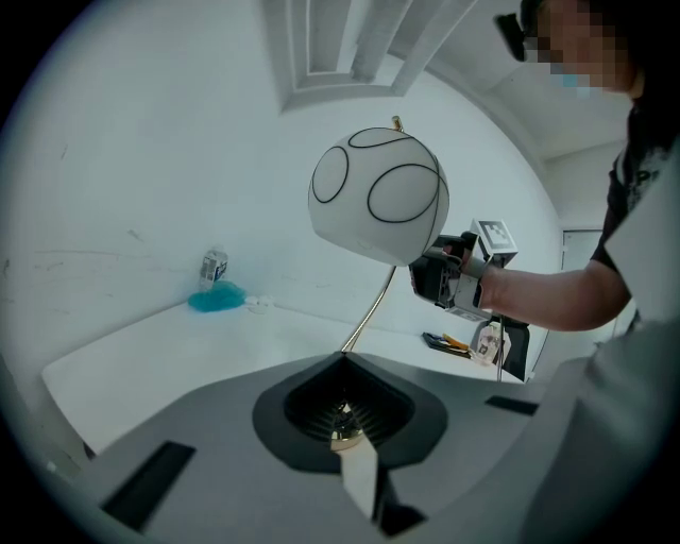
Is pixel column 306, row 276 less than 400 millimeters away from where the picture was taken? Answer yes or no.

No

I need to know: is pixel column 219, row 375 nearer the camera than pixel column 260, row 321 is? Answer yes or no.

Yes

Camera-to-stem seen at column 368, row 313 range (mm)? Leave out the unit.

662

